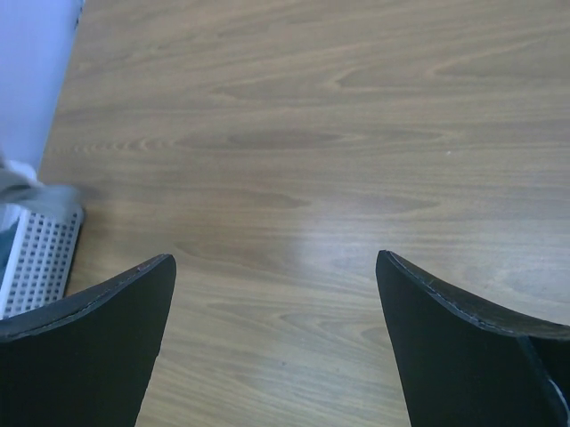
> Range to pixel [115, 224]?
52.0 cm
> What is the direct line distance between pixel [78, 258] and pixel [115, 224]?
8.6 cm
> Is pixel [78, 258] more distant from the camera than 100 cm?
Nope
